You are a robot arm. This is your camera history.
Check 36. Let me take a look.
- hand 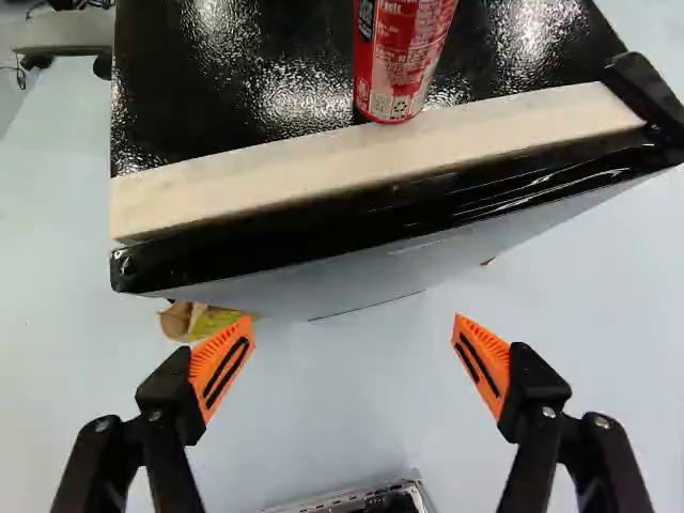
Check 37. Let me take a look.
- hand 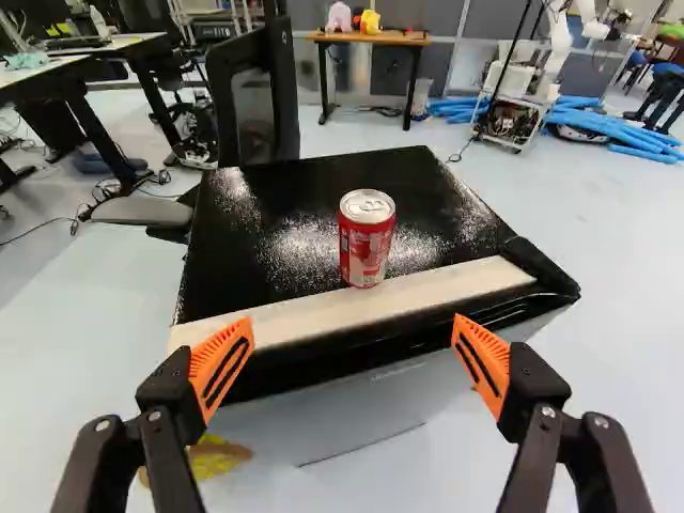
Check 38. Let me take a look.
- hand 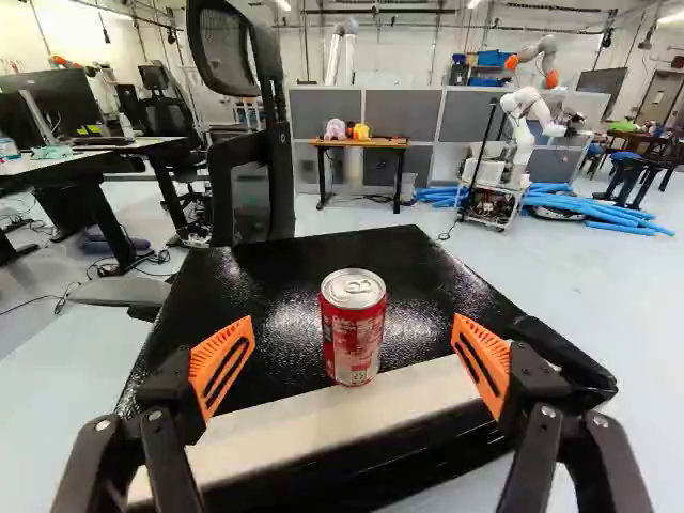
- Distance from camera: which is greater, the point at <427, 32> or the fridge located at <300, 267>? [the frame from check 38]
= point at <427, 32>
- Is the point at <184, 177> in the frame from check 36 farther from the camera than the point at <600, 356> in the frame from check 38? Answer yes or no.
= No.
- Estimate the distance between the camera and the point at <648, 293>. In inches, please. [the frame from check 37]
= 53.0
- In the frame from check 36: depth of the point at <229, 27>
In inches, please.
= 9.0
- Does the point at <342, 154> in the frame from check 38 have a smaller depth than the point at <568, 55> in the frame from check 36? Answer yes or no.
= No.
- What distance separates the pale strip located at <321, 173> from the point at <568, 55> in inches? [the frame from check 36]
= 10.0
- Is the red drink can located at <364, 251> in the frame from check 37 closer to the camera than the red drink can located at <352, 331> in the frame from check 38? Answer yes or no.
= No.
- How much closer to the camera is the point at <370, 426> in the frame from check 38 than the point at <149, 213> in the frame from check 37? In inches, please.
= 17.4
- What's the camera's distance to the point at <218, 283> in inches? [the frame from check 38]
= 15.5
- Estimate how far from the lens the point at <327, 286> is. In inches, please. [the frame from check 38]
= 8.6
